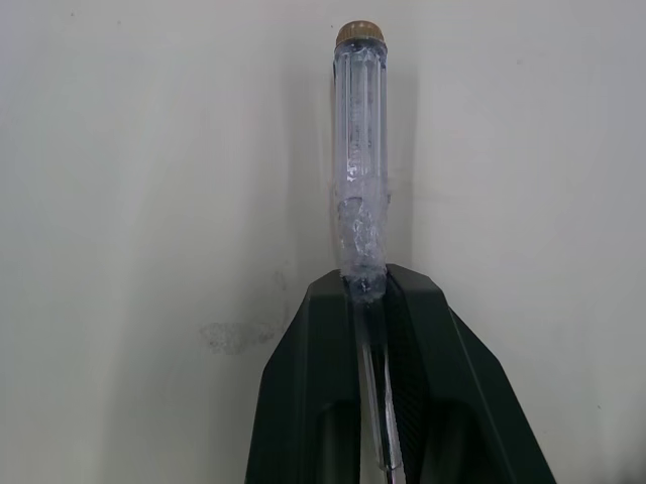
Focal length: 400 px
pixel column 215, row 173 z distance from camera: 109 millimetres.
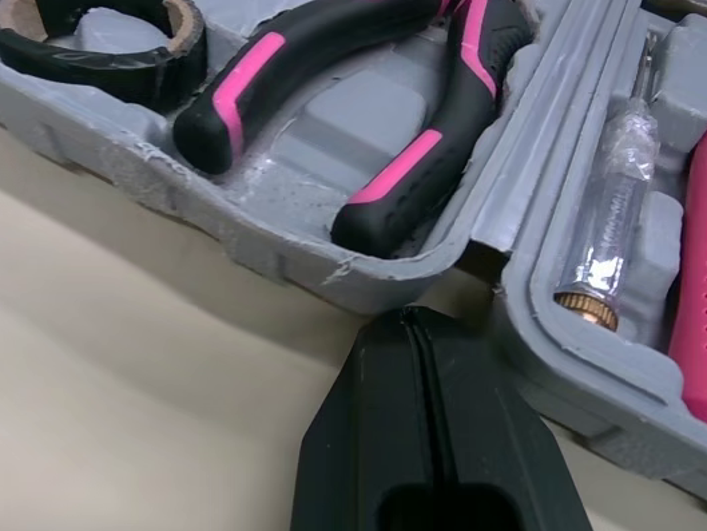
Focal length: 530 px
the black tape roll @ column 95, row 20 z distance from camera: 124 millimetres.
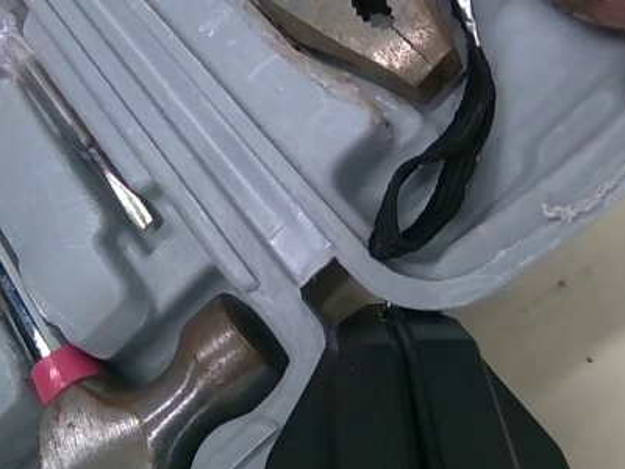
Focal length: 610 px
the hammer @ column 122, row 458 z distance from camera: 103 millimetres.
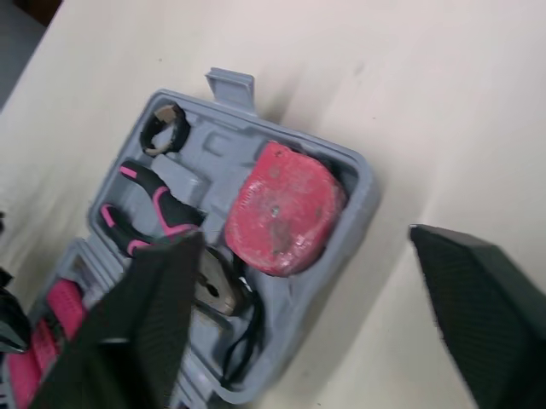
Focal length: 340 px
pixel column 295, row 337 z distance from camera: 141 millimetres.
